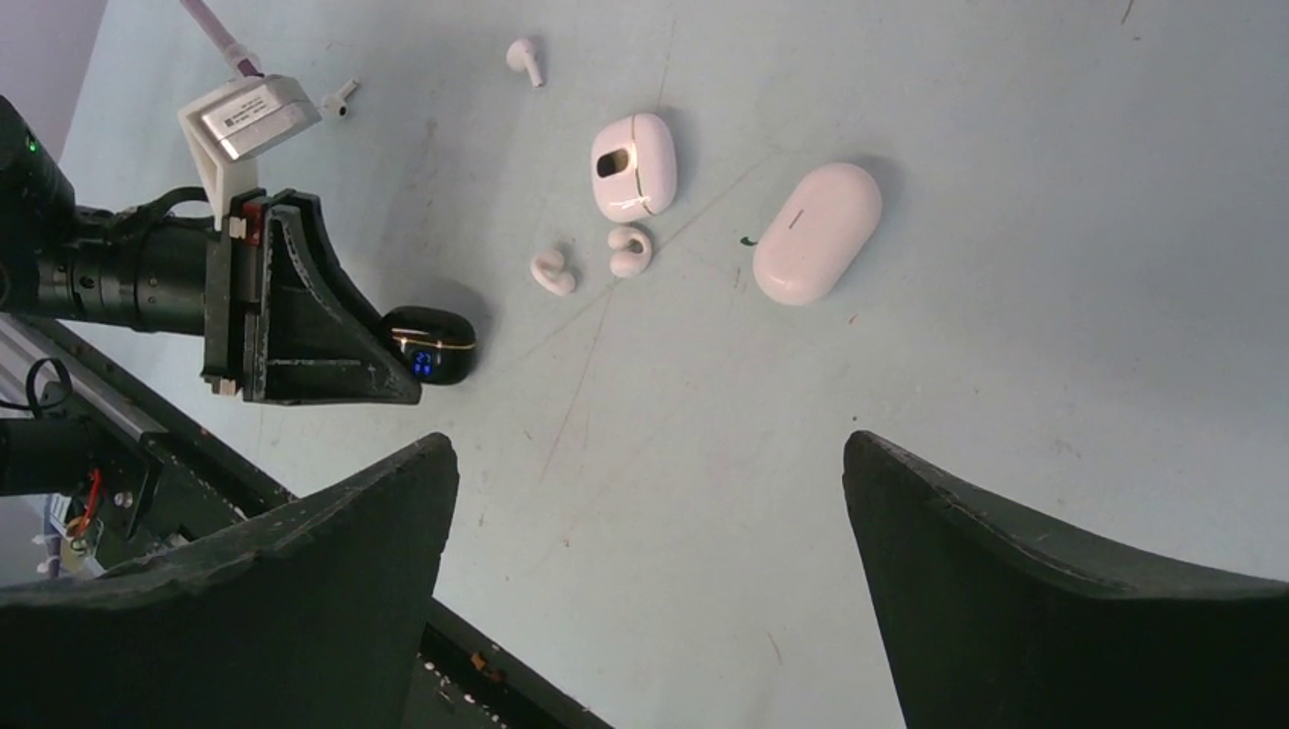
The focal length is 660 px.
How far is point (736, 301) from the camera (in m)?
0.32
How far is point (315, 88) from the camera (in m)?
0.48
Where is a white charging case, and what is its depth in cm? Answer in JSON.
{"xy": [633, 151], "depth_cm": 32.7}
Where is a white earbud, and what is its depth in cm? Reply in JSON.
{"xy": [628, 242], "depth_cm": 34.2}
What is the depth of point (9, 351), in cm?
65.6
